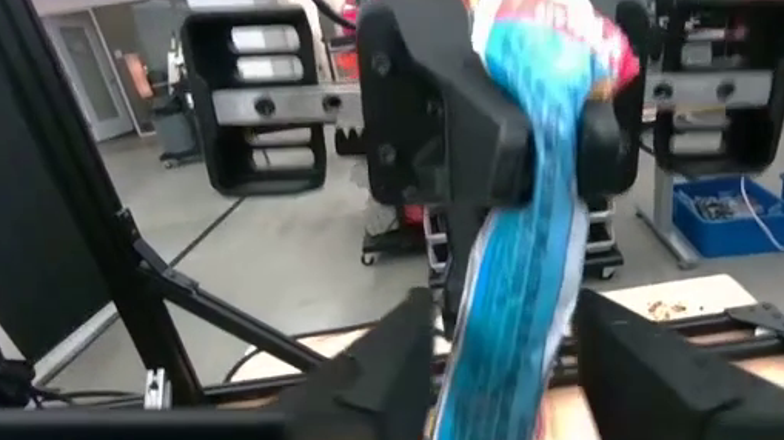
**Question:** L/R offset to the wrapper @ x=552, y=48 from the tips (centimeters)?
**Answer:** 0.7 to the right

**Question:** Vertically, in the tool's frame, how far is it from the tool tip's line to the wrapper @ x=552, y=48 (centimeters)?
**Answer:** 5.4 up

